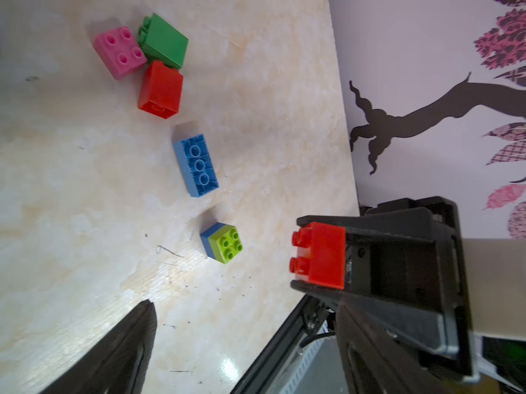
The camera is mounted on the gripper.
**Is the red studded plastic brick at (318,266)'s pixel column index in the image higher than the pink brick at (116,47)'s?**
yes

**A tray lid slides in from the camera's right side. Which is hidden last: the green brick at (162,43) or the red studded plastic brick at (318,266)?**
the green brick

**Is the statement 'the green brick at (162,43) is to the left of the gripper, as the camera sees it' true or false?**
true

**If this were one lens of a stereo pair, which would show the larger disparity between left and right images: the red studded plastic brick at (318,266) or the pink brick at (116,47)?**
the red studded plastic brick

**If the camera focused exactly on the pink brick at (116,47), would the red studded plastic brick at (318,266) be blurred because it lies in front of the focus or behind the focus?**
in front of the focus

